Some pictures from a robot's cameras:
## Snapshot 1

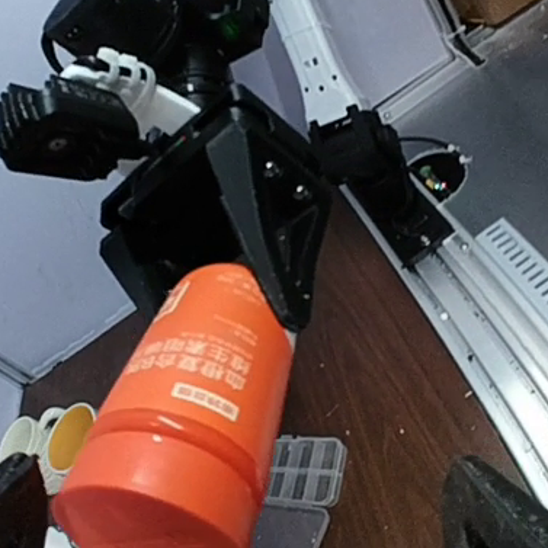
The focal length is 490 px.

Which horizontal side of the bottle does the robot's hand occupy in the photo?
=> right
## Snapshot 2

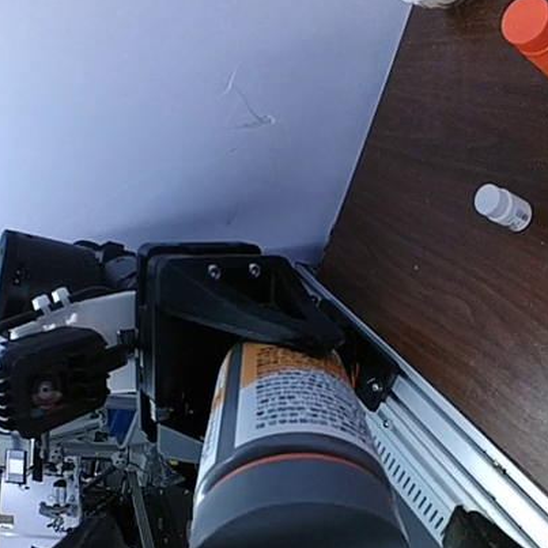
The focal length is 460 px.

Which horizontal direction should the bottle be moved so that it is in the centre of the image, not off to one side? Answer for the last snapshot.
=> left
